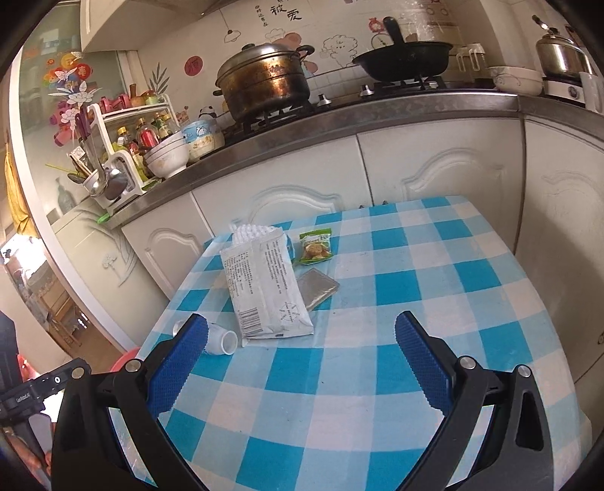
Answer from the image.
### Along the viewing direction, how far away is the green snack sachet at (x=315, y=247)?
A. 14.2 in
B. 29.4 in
A

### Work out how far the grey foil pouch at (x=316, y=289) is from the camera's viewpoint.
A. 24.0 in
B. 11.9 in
B

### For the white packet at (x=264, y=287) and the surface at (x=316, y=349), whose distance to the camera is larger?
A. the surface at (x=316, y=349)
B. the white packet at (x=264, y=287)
B

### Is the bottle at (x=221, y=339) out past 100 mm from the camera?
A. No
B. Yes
B

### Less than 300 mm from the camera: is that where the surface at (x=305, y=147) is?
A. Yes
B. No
B

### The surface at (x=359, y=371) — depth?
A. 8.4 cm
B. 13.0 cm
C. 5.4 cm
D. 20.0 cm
D

